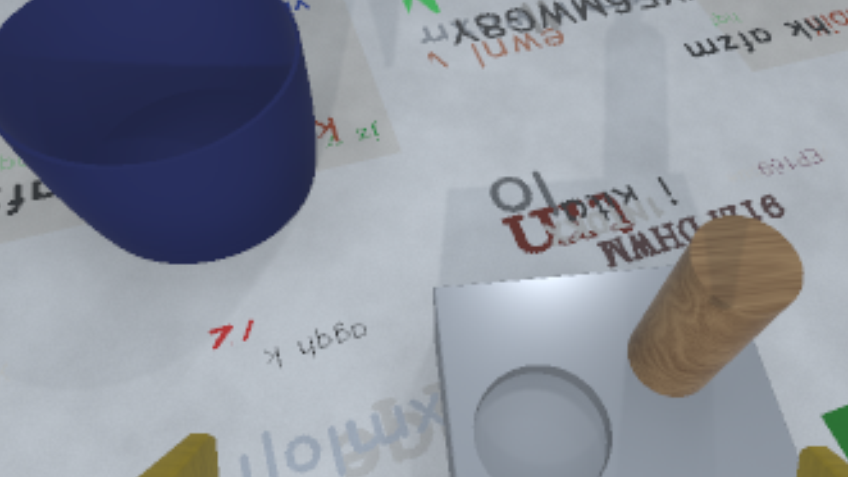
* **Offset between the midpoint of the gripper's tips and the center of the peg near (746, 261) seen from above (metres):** 0.080 m
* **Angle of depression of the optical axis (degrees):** 57°
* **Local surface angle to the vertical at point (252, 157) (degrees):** 1°
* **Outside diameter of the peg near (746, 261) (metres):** 0.026 m
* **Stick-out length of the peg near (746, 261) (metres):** 0.056 m
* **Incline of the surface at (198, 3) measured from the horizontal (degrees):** 88°
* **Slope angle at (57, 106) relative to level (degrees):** 86°
